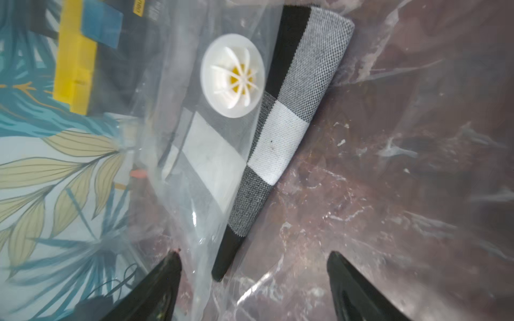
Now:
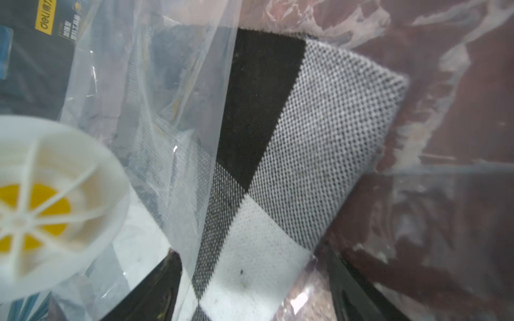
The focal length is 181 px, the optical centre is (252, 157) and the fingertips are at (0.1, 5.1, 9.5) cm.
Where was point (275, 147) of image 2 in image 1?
[292, 69]
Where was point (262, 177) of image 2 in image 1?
[284, 88]
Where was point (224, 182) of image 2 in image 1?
[264, 98]
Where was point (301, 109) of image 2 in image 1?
[306, 44]
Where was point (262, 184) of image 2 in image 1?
[285, 91]
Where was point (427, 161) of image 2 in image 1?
[373, 73]
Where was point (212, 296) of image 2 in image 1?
[254, 158]
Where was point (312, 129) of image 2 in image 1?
[310, 54]
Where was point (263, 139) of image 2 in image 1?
[286, 66]
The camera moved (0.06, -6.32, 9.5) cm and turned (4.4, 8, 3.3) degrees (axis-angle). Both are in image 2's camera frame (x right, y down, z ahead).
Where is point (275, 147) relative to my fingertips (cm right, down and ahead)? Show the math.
In image 1: (292, 69)
Lens distortion: small, but non-square pixels can throw off triangulation
Depth by eye ≈ 11.2 cm
Right of the camera = (x − centre x) × depth / focal length = (275 − 252) × 11.2 / 181 = 1.4 cm
Down from the camera = (y − centre y) × depth / focal length = (147 − 157) × 11.2 / 181 = -0.6 cm
Offset = (right, down, depth) − fingertips = (1.4, -0.6, 11.2) − (0.1, 5.1, 9.5) = (1.3, -5.7, 1.7) cm
Between the fingers? no
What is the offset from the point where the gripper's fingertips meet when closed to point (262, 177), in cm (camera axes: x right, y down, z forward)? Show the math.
In image 1: (284, 88)
Lens distortion: small, but non-square pixels can throw off triangulation
Depth by eye ≈ 11.6 cm
Right of the camera = (x − centre x) × depth / focal length = (262 − 252) × 11.6 / 181 = 0.6 cm
Down from the camera = (y − centre y) × depth / focal length = (177 − 157) × 11.6 / 181 = 1.3 cm
Offset = (right, down, depth) − fingertips = (0.6, 1.3, 11.6) − (0.1, 5.1, 9.5) = (0.5, -3.8, 2.1) cm
Between the fingers? no
